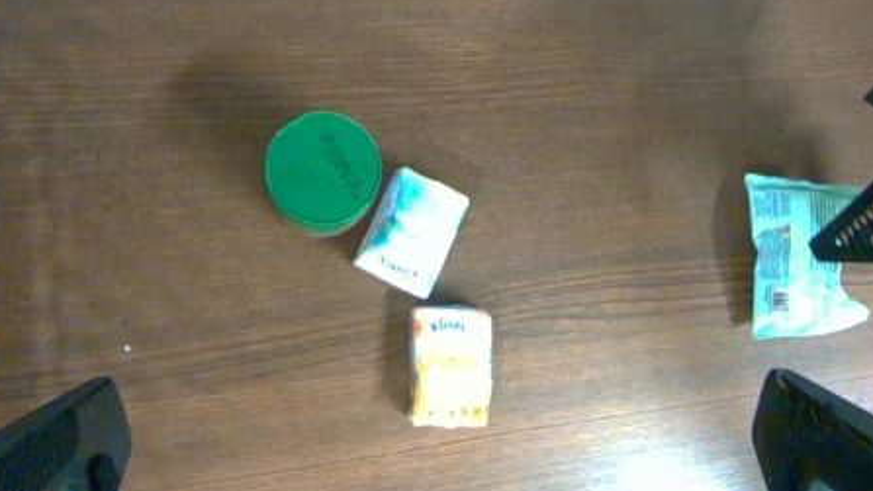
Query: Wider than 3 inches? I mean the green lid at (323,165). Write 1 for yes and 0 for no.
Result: 0
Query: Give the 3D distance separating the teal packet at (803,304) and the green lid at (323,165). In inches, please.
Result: 14.3
